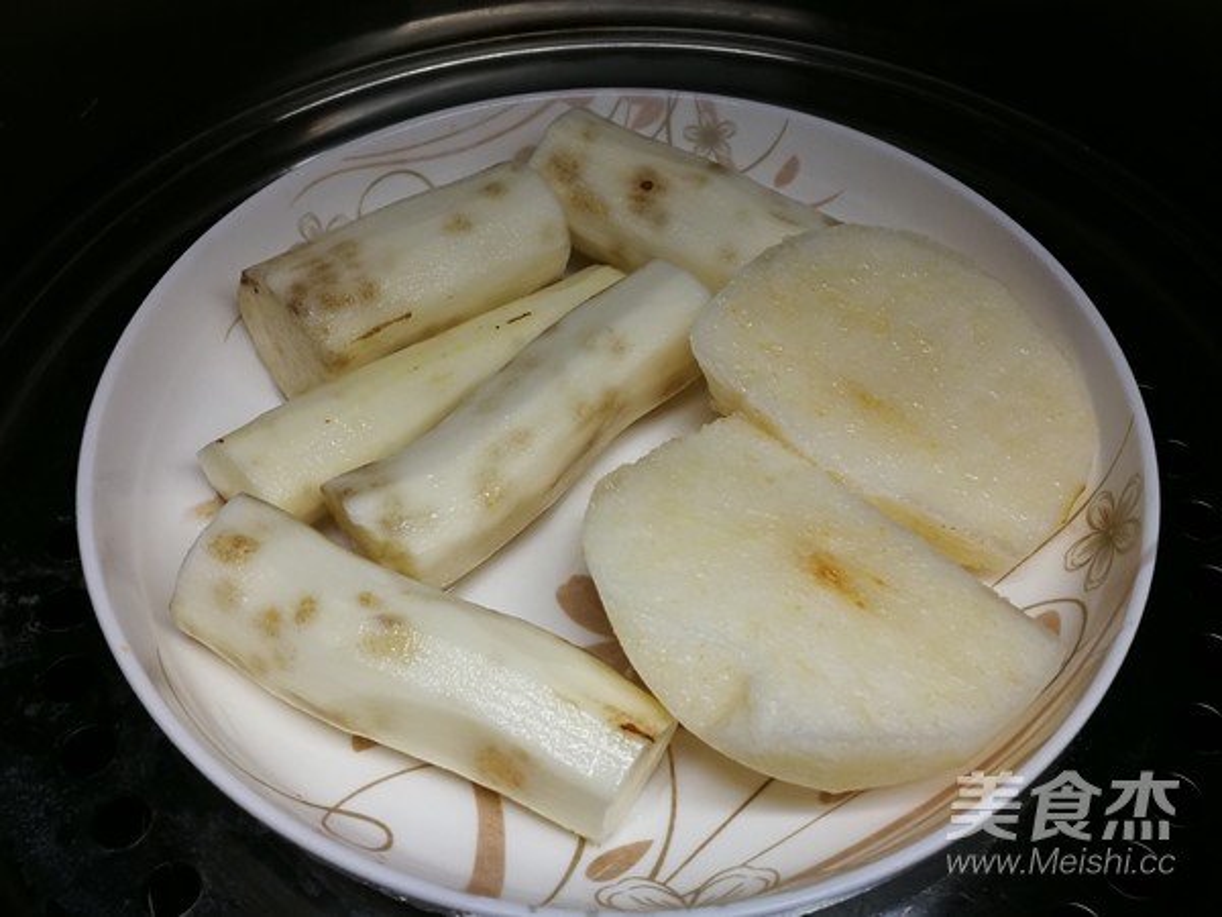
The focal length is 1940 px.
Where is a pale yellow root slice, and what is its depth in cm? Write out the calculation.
Location: (418, 669)
Edges: (186, 559), (646, 775)
Span in pixels = √((646 - 186)² + (775 - 559)²) = 508 px
Physical span ≈ 9.9 cm
Distance from the camera = focal length · physical span / span in pixels = 1940 · 9.9 / 508 = 37.8 cm
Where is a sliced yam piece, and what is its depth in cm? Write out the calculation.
Location: (803, 618)
Edges: (591, 500), (1003, 728)
Span in pixels = √((1003 - 591)² + (728 - 500)²) = 471 px
Physical span ≈ 9.2 cm
Distance from the camera = focal length · physical span / span in pixels = 1940 · 9.2 / 471 = 37.9 cm
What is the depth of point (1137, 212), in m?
0.494
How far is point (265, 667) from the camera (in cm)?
38.1
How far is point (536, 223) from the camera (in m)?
0.452
